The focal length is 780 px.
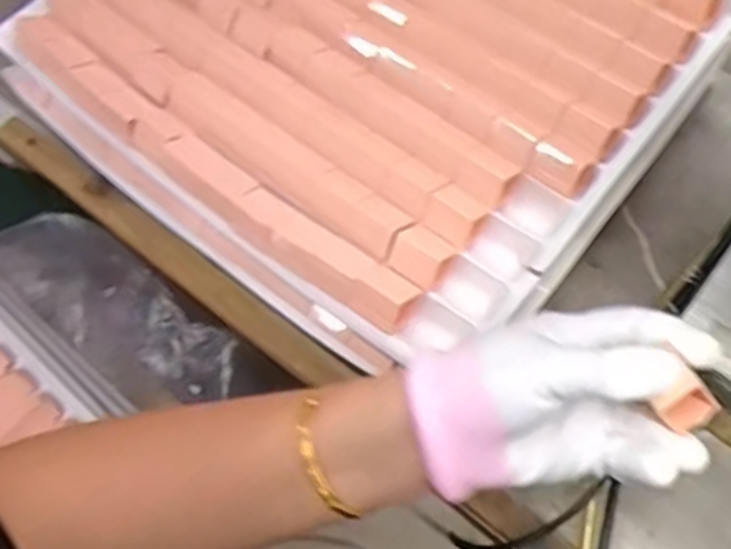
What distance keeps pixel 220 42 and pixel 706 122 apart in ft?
1.06

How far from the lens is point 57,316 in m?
0.79

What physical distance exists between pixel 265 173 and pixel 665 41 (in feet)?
0.84

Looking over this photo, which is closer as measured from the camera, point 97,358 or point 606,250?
point 606,250

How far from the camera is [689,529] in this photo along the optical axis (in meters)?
0.41

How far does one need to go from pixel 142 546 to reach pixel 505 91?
301 millimetres

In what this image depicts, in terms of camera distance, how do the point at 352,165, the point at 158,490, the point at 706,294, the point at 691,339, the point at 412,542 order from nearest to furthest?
the point at 691,339 → the point at 158,490 → the point at 706,294 → the point at 352,165 → the point at 412,542

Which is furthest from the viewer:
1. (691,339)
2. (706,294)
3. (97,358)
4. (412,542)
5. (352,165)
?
(97,358)

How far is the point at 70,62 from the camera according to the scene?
545mm

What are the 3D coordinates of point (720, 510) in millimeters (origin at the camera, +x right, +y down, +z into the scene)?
(194, 129, 407)

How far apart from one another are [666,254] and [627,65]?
123 millimetres

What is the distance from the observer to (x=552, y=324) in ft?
1.14

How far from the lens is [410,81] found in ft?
1.52

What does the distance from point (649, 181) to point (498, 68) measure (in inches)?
4.81

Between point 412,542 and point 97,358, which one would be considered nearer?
point 412,542

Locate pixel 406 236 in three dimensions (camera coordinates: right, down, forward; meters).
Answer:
(0.025, -0.022, 0.436)

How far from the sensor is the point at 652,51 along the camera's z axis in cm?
44.7

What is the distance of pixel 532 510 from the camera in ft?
1.40

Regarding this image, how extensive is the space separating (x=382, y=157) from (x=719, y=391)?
0.761ft

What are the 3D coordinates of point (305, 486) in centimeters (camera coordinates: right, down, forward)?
(-2.4, 9.1, 35.1)

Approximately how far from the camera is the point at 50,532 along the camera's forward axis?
374 mm

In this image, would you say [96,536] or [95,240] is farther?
[95,240]

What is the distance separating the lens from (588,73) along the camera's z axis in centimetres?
44.7
